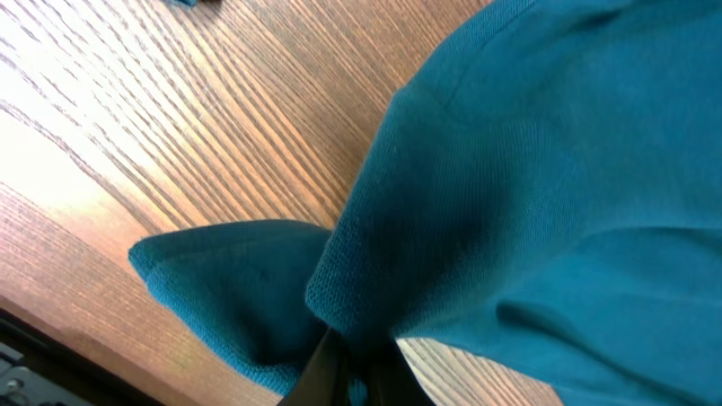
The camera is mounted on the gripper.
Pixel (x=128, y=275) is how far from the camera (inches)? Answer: Pixel (x=128, y=275) sits about 9.5 inches away.
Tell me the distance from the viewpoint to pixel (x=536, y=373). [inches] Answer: The camera is 11.4 inches from pixel (x=536, y=373).
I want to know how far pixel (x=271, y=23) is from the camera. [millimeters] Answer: 187 millimeters.
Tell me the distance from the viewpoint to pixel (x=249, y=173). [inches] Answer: Pixel (x=249, y=173) sits about 8.6 inches away.
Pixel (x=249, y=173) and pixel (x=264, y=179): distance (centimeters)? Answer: Approximately 0.9 centimeters.
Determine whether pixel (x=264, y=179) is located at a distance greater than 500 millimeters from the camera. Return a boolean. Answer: false
